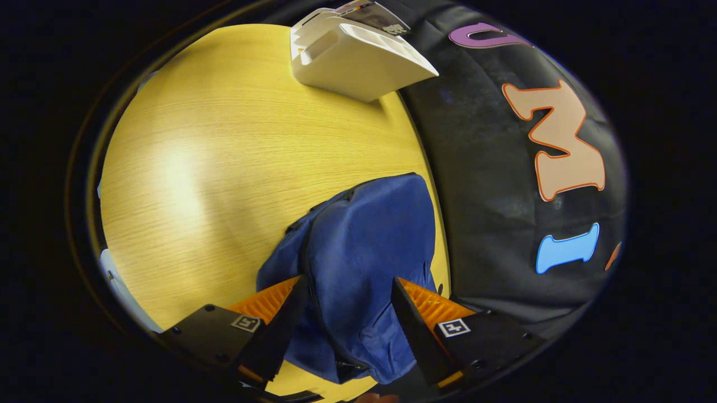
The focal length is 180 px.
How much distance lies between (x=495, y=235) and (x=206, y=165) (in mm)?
641

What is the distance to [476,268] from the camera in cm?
47.7

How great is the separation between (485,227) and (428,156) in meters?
0.310

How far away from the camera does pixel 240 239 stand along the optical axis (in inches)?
5.43

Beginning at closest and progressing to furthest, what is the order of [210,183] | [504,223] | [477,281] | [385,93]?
1. [210,183]
2. [385,93]
3. [504,223]
4. [477,281]

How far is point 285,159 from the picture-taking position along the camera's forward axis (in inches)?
7.55

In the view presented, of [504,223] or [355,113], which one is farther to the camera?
[504,223]

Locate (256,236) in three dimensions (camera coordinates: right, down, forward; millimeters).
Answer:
(-96, 33, 151)

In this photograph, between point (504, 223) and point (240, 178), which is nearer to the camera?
point (240, 178)

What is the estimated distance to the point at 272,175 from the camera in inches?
6.94

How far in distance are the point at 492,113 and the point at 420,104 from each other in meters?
0.236

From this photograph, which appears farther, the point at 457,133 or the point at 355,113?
the point at 457,133

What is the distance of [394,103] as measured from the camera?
0.432 meters

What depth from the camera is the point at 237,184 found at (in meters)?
0.145

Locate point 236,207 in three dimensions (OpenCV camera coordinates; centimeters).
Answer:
(-11.3, 0.1, 14.0)

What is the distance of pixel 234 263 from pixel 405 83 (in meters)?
0.417

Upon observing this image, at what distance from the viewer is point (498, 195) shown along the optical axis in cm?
38.0

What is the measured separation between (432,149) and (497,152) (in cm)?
21.2

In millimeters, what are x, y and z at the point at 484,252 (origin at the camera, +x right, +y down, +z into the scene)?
(406, 166, 448)

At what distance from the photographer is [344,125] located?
10.98 inches

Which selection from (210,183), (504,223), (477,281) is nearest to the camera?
(210,183)

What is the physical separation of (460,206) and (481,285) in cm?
34.8

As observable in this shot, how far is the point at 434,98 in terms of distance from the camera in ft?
1.342
